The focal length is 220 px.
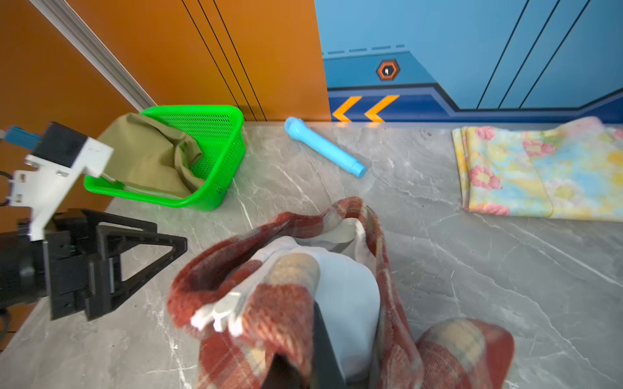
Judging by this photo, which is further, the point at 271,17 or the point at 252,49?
the point at 252,49

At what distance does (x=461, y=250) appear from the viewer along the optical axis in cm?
35.1

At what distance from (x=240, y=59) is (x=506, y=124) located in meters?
0.604

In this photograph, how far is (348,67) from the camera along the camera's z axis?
1.545 feet

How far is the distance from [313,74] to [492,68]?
1.130 ft

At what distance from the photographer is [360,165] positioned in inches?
17.64

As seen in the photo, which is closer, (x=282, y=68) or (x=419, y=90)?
(x=419, y=90)

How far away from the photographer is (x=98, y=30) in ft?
1.824

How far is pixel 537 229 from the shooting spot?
1.121ft

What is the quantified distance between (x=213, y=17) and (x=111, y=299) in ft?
1.662

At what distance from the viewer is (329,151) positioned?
0.481m

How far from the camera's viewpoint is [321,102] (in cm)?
56.0

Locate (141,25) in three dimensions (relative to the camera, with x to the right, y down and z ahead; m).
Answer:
(-0.382, -0.360, 0.514)

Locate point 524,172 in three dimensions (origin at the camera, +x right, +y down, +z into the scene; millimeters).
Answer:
(364, -24, 360)

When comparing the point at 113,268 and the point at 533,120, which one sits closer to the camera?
the point at 113,268

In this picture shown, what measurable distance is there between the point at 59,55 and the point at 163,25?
285mm

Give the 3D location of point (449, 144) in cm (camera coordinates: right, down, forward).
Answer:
(30.3, -8.7, 45.5)

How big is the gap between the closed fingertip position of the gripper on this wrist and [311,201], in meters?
0.369

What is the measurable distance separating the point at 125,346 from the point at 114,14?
671 millimetres

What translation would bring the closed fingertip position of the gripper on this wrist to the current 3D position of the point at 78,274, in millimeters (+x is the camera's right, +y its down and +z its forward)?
(-181, 15, 82)

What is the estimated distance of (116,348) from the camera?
40.1cm

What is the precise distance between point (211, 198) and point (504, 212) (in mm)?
530

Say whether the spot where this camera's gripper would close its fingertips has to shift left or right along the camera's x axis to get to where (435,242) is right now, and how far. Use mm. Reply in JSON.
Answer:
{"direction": "right", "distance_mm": 221}

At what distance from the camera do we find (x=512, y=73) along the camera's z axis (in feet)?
1.310

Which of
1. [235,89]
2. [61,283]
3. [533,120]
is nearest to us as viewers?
[61,283]

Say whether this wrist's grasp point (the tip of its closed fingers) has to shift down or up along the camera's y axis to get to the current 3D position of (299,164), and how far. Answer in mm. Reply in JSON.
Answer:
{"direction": "up", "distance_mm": 103}

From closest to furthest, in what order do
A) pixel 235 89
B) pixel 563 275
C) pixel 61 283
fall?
pixel 61 283 < pixel 563 275 < pixel 235 89
